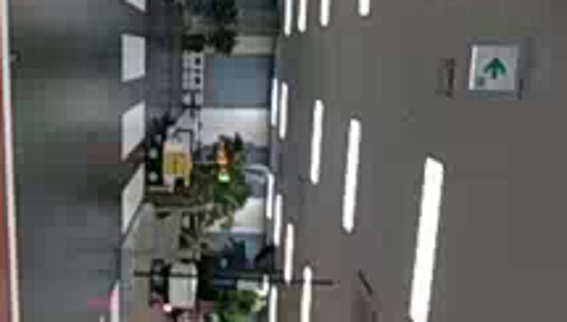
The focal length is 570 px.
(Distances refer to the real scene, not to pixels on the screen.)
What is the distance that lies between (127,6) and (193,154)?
4354 mm

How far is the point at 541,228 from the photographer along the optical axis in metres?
3.044

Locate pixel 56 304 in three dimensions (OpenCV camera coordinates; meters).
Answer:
(-1.596, 1.020, 3.823)

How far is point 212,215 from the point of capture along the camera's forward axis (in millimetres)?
9409

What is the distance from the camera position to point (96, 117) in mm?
5044

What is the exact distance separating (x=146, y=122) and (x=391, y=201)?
4.310 m

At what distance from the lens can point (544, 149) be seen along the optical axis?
304.4cm

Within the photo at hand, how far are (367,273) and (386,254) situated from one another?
0.590 m

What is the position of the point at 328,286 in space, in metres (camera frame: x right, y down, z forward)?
(0.553, 1.652, 7.740)

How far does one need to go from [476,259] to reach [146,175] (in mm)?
5753

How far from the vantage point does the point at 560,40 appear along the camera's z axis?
115.51 inches

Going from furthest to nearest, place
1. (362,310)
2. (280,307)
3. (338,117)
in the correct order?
(280,307)
(338,117)
(362,310)

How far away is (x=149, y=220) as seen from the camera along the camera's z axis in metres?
8.353

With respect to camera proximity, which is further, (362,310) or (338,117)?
(338,117)

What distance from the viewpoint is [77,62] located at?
4.373 m

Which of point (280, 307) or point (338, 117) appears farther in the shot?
point (280, 307)

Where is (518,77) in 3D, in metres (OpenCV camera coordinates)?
(1.179, -0.427, 3.175)

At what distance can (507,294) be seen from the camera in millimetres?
3365

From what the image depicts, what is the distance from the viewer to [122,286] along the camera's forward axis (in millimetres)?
6362

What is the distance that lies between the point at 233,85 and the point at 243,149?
1661 mm

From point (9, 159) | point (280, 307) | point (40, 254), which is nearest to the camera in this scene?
point (9, 159)

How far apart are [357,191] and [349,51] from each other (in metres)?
1.772

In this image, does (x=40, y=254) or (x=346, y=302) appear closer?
(x=40, y=254)
